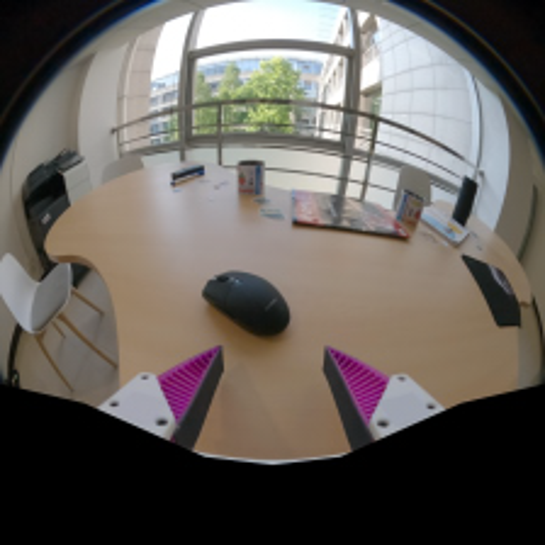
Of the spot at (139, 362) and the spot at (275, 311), the spot at (139, 362) is lower.
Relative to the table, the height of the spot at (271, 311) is 1 inch.
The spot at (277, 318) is 1 inch above the table.
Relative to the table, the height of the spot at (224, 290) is 1 inch.
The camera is 8 inches above the table.
